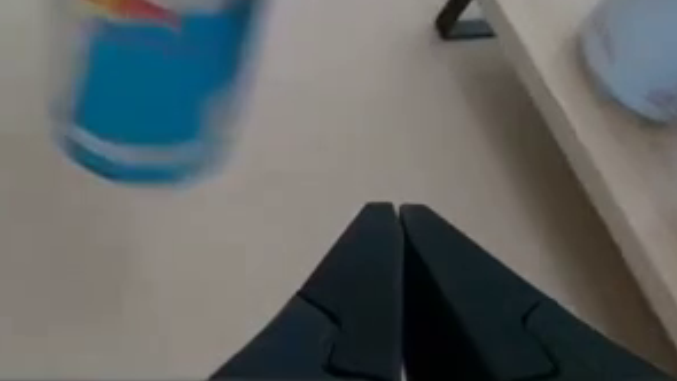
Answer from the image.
Question: Find the depth of the surface at [407, 242].
Answer: Around 9.2 cm

Question: What is the depth value of the surface at [308, 47]?
Answer: Around 33.0 cm

Question: How far away does the surface at [306, 223] sit from the point where this was shot?
Answer: Around 27.8 cm

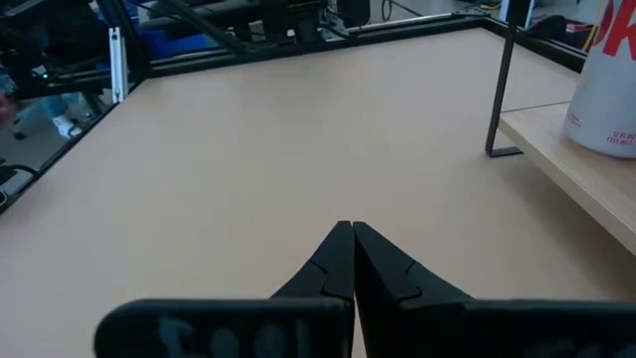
Question: Find the depth of the surface at [345, 210].
Answer: Around 27.7 cm

Question: What is the depth value of the surface at [143, 335]?
Answer: Around 3.4 cm

Question: How far away does the surface at [300, 97] sit from the point where this was shot?
Answer: Around 47.8 cm

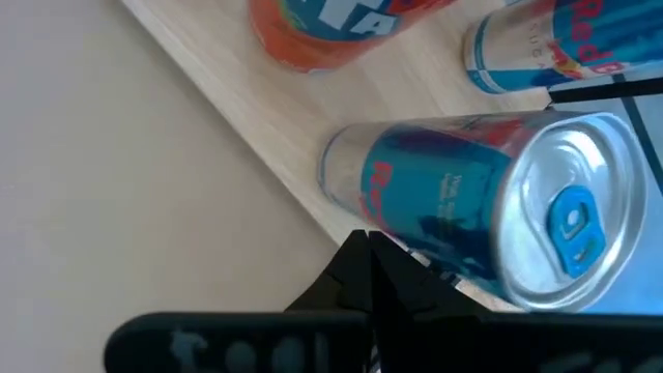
Question: Find the depth of the surface at [634, 60].
Answer: Around 14.7 cm

Question: What is the depth value of the surface at [178, 89]?
Answer: Around 18.5 cm

Question: How far away does the surface at [410, 109] sit from the point where this was shot?
Answer: Around 21.5 cm

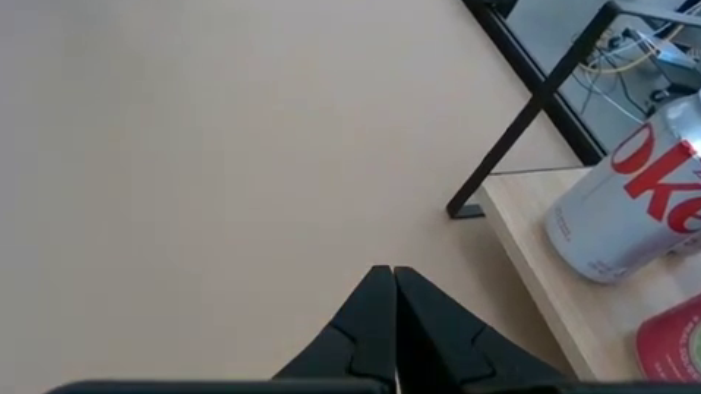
Question: Find the depth of the surface at [318, 286].
Answer: Around 28.8 cm

Question: What is the depth value of the surface at [70, 112]?
Answer: Around 30.5 cm

Question: How far away does the surface at [698, 208] sit from the point where this was shot?
Answer: Around 25.1 cm

